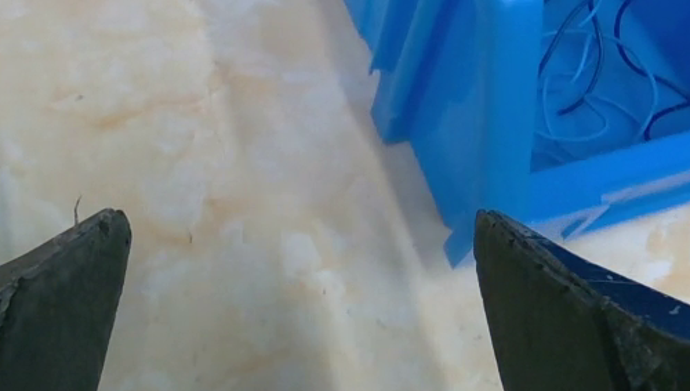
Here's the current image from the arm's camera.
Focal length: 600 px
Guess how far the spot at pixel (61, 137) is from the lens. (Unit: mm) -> 225 mm.
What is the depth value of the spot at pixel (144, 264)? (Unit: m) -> 0.210 m.
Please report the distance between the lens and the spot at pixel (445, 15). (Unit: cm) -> 16.3 cm.
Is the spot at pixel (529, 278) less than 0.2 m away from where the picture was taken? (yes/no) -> Yes.
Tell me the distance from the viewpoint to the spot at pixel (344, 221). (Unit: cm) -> 22.5 cm.
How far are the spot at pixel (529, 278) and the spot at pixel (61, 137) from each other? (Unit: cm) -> 18.6 cm.
